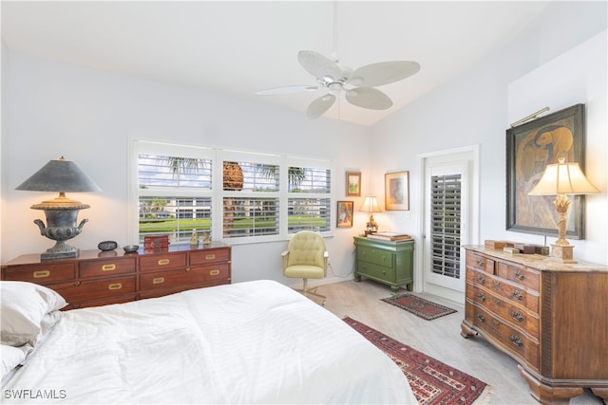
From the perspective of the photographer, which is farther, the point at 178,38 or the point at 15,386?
the point at 178,38

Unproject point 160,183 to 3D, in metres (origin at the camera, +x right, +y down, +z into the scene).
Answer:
(-1.76, -0.23, 3.33)

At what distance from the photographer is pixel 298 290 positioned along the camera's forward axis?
420 cm

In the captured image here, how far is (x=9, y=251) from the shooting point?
103 inches

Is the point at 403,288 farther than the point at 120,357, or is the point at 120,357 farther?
the point at 403,288

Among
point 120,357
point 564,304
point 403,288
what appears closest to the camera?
point 120,357

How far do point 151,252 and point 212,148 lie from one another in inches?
59.7

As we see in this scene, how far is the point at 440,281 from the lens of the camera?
3.99 meters

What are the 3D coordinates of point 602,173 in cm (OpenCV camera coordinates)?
(228, -22, 208)

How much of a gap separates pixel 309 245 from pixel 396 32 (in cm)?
283

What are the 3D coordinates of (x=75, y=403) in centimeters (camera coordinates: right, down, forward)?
(-78, 68, 93)

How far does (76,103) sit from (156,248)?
1.74 meters

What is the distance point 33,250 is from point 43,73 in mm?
1783

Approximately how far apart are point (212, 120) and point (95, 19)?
1497mm

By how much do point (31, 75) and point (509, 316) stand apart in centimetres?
492

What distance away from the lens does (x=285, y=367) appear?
1.13m

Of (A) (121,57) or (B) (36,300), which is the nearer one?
(B) (36,300)

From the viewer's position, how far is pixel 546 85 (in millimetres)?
2621

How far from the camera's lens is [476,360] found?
2.39m

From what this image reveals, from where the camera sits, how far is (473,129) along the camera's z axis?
11.6 feet

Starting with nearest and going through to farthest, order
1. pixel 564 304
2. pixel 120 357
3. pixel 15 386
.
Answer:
1. pixel 15 386
2. pixel 120 357
3. pixel 564 304

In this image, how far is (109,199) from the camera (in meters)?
3.03

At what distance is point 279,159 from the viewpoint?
165 inches
